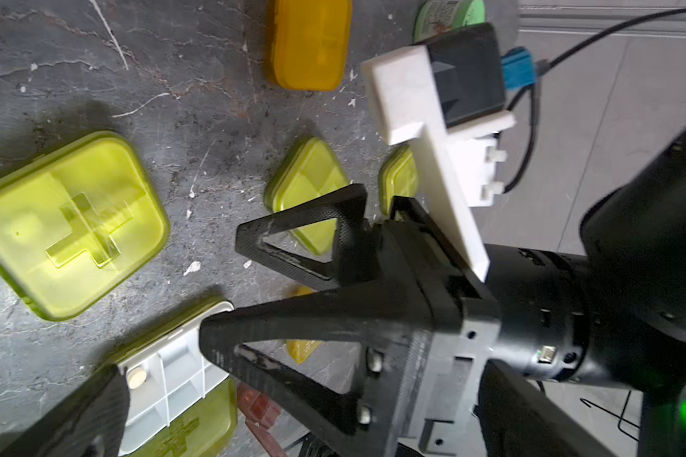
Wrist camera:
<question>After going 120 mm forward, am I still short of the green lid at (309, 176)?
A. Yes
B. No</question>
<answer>A</answer>
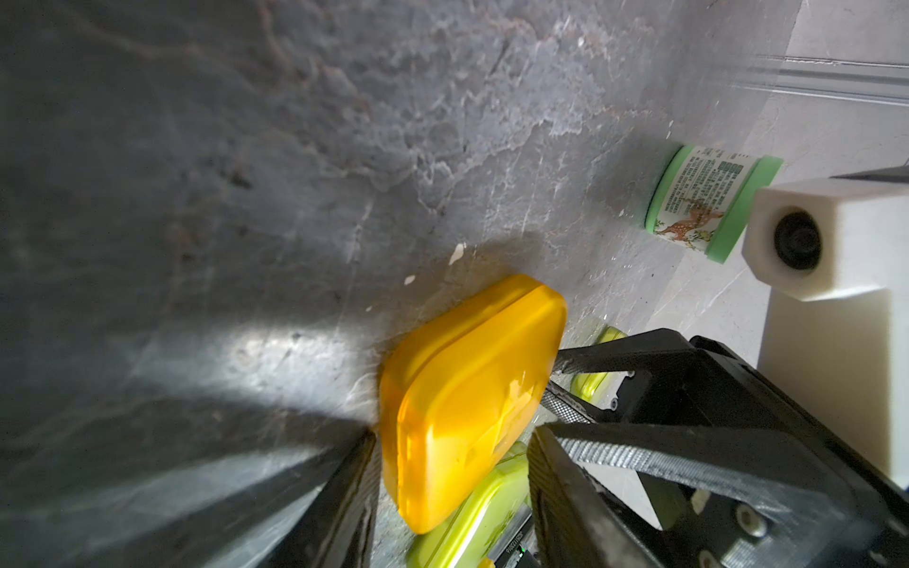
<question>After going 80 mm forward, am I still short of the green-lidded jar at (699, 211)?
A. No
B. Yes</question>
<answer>B</answer>
